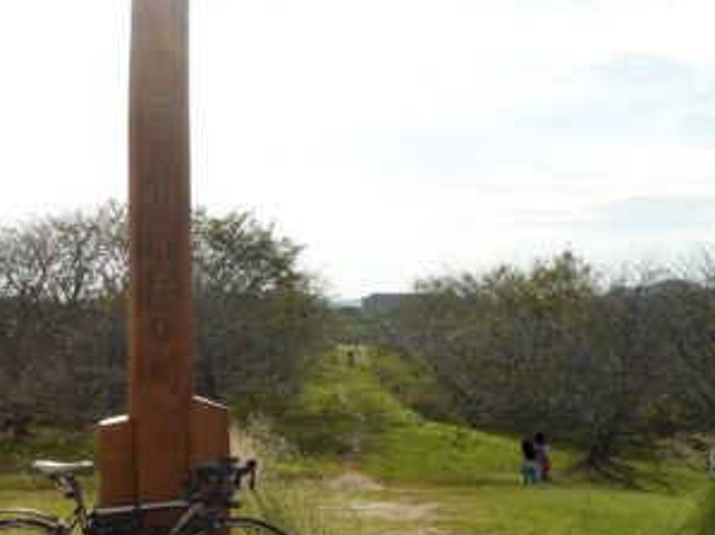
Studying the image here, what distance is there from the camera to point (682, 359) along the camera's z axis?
1212 inches

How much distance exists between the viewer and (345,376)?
54.2 meters

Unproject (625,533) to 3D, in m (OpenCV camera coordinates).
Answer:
(2.55, 2.55, 11.00)

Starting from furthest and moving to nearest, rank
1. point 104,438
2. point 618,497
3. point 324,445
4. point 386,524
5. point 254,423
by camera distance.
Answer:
point 324,445, point 618,497, point 386,524, point 254,423, point 104,438

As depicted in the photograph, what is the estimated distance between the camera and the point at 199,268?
112ft

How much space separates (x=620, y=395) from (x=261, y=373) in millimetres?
9879

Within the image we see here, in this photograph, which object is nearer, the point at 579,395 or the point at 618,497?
the point at 618,497

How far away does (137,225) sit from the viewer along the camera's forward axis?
6.02 m

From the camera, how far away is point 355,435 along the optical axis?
32521 millimetres

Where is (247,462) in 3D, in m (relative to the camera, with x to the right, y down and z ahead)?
(-0.54, 0.97, 6.01)

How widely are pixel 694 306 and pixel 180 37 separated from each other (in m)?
27.9

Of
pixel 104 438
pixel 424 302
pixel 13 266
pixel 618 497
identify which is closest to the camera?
pixel 104 438

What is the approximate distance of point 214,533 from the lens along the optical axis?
5762mm

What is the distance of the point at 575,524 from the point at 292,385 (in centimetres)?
2179

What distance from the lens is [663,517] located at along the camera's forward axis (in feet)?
38.8

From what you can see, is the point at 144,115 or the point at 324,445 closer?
the point at 144,115

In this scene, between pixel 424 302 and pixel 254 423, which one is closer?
pixel 254 423

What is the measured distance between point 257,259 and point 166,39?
30.5m

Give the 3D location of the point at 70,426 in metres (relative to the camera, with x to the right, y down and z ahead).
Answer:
(-8.13, 4.61, 35.50)

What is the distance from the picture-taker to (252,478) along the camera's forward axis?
6182 millimetres

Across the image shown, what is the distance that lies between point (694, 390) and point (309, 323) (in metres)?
12.0

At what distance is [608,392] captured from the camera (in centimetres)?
3291

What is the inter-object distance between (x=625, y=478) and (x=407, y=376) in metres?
24.3
